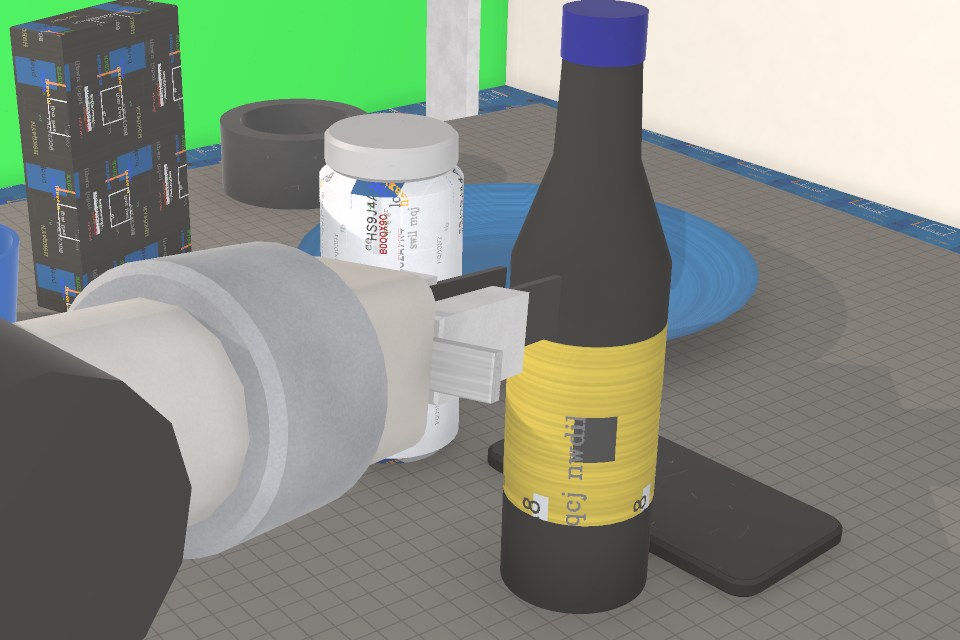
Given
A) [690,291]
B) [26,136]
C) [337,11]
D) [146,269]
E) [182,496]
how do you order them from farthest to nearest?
[337,11], [690,291], [26,136], [146,269], [182,496]

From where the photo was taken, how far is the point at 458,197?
0.658 metres

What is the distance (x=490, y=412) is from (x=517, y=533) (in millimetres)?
161

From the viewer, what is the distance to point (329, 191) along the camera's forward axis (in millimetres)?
649

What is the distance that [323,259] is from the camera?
43.0 cm

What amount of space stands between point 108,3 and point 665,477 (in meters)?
0.418

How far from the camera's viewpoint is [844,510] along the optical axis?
0.666 m

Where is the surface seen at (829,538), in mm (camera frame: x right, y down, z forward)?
(147, 92, 631)

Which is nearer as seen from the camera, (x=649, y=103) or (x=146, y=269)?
(x=146, y=269)

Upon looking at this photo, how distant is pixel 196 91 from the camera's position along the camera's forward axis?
3.783m

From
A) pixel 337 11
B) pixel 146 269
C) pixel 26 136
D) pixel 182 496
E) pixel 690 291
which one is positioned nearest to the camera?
pixel 182 496

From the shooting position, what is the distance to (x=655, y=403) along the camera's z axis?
1.866 ft

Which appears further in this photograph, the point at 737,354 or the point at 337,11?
the point at 337,11

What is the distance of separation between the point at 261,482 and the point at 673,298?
1.801 ft

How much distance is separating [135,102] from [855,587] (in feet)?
1.533

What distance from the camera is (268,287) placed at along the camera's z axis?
0.356 meters

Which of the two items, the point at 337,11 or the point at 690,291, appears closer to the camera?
the point at 690,291

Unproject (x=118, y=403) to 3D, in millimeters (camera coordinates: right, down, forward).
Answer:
(-66, 15, 276)

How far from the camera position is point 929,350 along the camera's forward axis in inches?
32.49

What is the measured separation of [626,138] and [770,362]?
1.011 feet

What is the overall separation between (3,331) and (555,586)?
1.111 ft

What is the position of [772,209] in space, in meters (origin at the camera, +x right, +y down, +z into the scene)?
(0.201, -0.076, 1.033)

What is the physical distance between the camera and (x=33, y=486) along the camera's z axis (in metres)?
0.267
